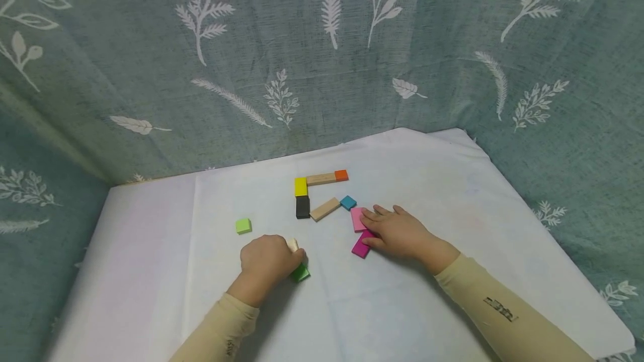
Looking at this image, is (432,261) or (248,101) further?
(248,101)

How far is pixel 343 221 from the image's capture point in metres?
0.558

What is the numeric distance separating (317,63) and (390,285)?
52.3 cm

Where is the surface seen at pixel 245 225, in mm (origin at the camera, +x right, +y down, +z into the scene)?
(-190, 112, 550)

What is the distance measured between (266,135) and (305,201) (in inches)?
8.44

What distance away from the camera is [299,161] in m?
0.663

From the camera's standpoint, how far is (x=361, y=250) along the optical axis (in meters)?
0.507

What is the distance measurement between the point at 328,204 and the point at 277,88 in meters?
0.315

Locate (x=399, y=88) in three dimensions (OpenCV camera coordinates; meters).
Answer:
(0.167, -0.248, 0.590)

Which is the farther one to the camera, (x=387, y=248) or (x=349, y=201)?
(x=349, y=201)

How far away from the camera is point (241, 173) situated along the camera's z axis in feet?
2.116

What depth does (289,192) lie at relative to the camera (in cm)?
59.6

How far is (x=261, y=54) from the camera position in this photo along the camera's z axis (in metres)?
0.485

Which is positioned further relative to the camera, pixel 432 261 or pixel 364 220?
pixel 364 220

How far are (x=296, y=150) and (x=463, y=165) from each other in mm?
441

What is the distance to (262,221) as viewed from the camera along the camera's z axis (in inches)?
22.20

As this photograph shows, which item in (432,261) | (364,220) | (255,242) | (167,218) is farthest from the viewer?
(167,218)

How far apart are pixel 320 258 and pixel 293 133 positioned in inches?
13.80

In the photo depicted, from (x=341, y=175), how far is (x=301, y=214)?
0.151 m

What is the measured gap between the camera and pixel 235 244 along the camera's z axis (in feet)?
1.743

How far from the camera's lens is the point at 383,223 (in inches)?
18.57

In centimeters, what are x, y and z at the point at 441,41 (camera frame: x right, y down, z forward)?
(23.9, -33.4, 52.5)

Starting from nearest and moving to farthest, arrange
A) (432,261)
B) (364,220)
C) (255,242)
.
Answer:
(432,261)
(255,242)
(364,220)
